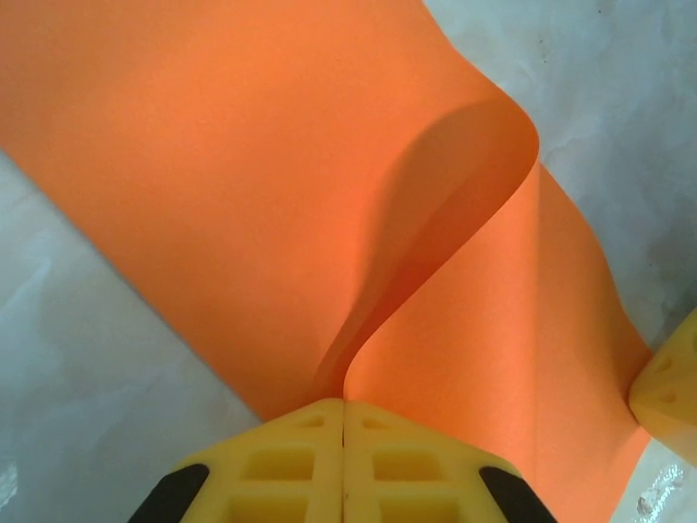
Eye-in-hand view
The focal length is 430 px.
**The paper at pixel column 218, row 163 is how far from the surface at column 200, row 179?**
approx. 5 millimetres

**Order the surface at column 456, row 168 and the paper at pixel column 218, row 163 by distance to the camera: which is closest?**
the paper at pixel column 218, row 163

**Is the surface at column 431, row 64 nearer the camera than the surface at column 662, row 69, or is it the reverse?**
the surface at column 431, row 64

**What's the camera depth reading for the surface at column 494, row 391?**
approx. 108 millimetres

**Could you estimate how far the surface at column 352, row 241 is from the camera?**
approx. 99 millimetres

**Is the surface at column 200, row 179 in front of the surface at column 552, row 119, as seen from the camera? (yes/no)**
yes

**distance the surface at column 494, row 391 and the surface at column 552, row 119**
approx. 78 millimetres

**What's the 3D distance the surface at column 352, row 241 to the surface at column 456, row 168?**
approx. 34 millimetres

